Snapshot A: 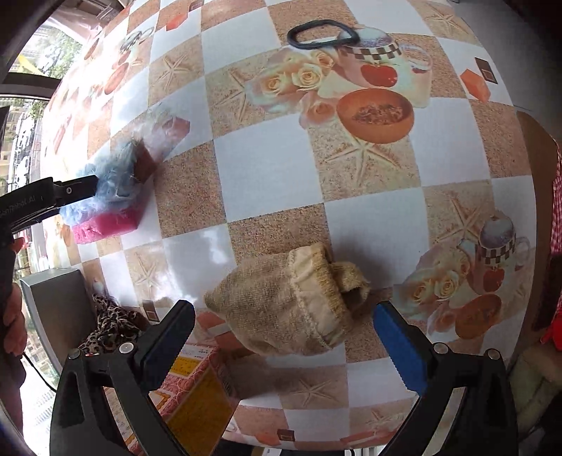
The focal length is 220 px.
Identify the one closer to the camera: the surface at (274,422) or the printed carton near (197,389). printed carton near (197,389)
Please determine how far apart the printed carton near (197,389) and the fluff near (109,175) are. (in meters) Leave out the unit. 0.18
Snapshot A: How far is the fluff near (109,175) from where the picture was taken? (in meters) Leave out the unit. 0.13
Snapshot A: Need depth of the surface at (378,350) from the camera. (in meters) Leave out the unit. 0.14
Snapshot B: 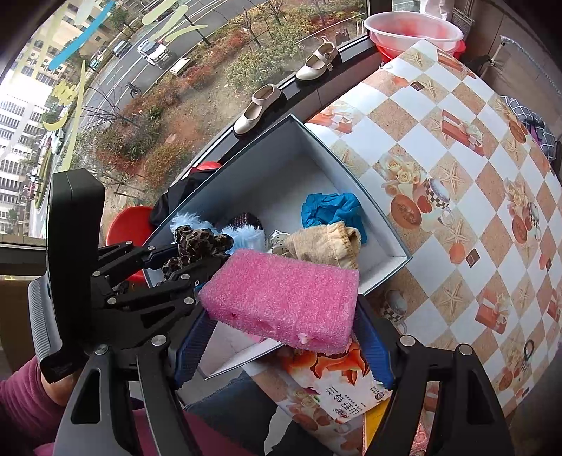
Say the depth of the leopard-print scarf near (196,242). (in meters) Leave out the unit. 0.18
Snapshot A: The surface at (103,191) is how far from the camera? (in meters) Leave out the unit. 0.13
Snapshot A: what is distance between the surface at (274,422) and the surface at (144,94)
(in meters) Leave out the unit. 0.37
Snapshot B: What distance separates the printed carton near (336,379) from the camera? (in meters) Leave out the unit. 0.21
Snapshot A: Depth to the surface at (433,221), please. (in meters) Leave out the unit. 0.12
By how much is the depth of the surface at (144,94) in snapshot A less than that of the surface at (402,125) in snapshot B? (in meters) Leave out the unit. 0.13
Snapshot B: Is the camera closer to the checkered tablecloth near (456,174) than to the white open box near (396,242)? no
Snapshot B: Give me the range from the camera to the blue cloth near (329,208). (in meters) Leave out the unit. 0.26
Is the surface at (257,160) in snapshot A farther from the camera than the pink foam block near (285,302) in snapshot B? yes
